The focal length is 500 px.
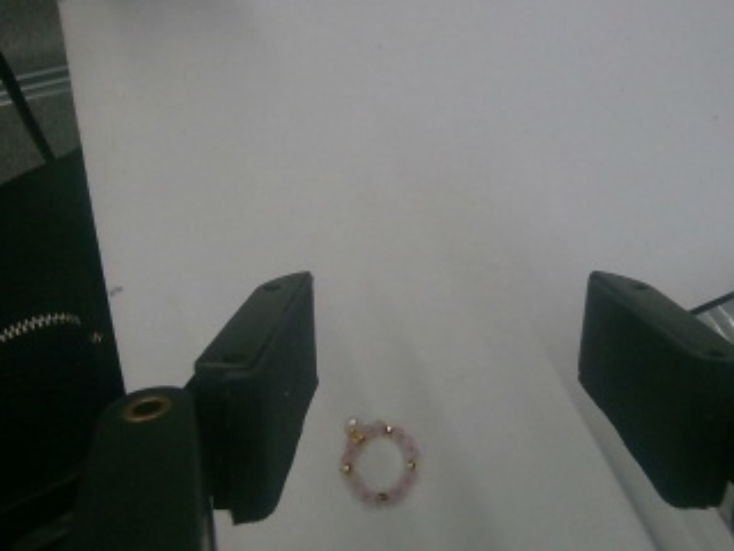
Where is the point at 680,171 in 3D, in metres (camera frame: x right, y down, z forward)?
(0.151, -0.050, 0.231)

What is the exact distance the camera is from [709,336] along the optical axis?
72 millimetres

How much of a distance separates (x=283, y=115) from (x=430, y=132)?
0.073 m

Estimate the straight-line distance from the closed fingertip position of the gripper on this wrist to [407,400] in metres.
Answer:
0.083

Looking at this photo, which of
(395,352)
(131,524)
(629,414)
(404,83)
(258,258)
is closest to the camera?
(131,524)

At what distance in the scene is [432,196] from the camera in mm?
227

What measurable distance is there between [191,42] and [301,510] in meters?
0.244

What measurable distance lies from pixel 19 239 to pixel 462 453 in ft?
0.761

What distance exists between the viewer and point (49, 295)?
22.6 centimetres

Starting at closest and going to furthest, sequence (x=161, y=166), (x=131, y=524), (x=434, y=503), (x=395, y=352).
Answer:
(x=131, y=524), (x=434, y=503), (x=395, y=352), (x=161, y=166)

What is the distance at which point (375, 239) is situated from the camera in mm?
217

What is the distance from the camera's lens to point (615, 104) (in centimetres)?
25.2

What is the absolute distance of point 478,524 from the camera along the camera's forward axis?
0.540ft

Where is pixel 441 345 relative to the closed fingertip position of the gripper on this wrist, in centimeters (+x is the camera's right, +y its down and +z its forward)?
(1.4, 2.1, 8.2)

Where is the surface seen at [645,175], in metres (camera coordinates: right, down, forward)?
(0.133, -0.048, 0.230)

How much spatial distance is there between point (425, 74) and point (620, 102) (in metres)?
0.103

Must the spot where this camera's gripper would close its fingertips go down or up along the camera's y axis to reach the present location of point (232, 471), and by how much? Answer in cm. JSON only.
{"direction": "down", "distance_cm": 2.1}

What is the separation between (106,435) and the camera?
6.3 cm

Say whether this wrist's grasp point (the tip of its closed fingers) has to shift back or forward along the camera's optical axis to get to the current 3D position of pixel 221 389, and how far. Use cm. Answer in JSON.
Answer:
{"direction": "back", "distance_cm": 4.3}

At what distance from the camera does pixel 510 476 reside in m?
0.171

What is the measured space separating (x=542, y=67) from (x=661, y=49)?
7.3 cm

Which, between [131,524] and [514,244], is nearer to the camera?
[131,524]

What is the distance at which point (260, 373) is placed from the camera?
2.74 inches

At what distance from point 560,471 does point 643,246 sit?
106mm

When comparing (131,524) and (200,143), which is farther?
(200,143)

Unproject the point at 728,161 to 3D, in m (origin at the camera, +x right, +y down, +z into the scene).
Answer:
(0.177, -0.056, 0.233)

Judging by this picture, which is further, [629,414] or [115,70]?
[115,70]
